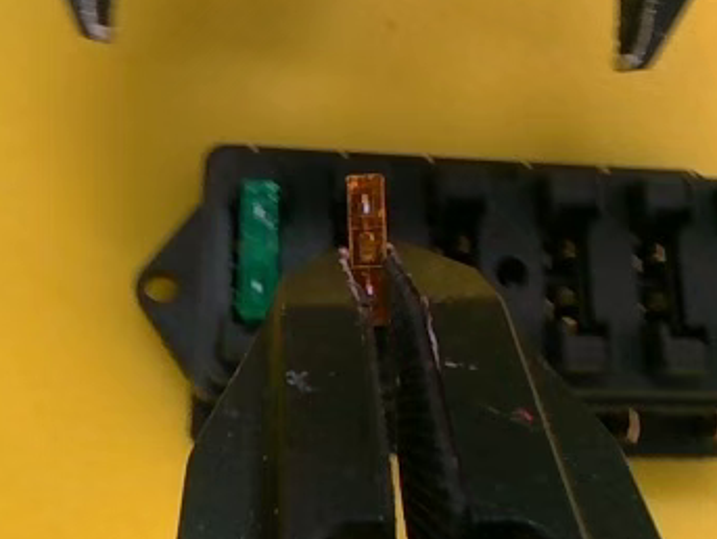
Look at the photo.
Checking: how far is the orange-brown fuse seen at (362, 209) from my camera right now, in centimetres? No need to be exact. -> 11cm, roughly.
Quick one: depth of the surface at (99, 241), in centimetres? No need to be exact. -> 14cm or so.
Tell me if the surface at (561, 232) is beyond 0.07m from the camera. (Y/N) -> Y
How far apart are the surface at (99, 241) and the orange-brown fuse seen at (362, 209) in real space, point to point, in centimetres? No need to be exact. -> It's about 5cm.
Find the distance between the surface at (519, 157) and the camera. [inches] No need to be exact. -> Close to 6in.
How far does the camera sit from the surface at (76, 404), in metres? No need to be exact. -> 0.13m, roughly.
